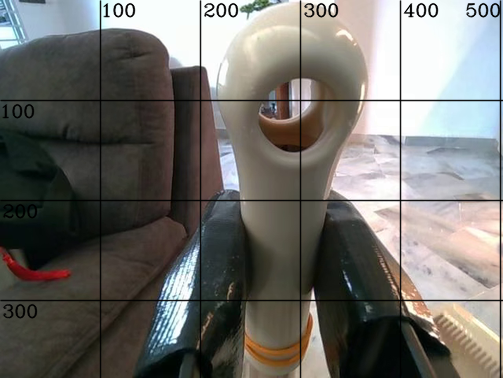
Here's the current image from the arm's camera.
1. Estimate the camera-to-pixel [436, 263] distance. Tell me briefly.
1.223 metres or so.
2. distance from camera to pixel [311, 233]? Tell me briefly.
It's 0.073 metres away.
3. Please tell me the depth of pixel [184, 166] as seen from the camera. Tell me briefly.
That's 0.750 metres.
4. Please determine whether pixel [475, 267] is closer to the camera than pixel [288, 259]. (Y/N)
N
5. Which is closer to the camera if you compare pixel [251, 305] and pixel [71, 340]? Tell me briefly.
The closer one is pixel [251, 305].
